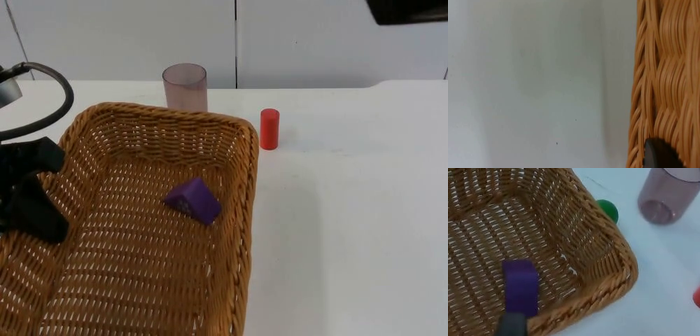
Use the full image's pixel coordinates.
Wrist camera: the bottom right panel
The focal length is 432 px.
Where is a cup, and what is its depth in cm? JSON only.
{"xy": [675, 182], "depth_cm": 55.1}
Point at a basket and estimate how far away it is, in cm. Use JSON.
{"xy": [597, 249], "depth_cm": 46.4}
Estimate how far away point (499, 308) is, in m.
0.488
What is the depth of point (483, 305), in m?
0.489
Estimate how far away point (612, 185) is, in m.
0.664
